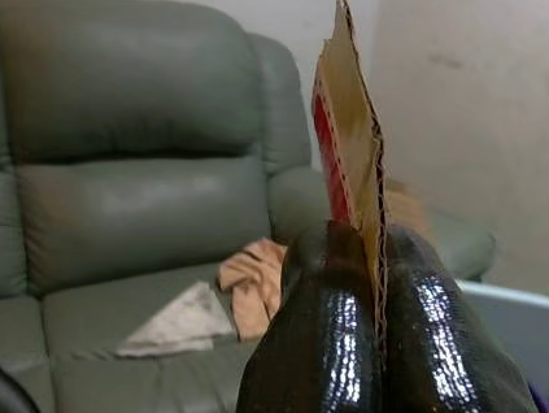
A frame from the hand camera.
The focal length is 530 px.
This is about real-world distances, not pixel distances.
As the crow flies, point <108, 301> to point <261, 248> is 320 mm.
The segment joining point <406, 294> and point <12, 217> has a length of 1058 mm.
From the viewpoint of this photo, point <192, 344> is 875 mm away.
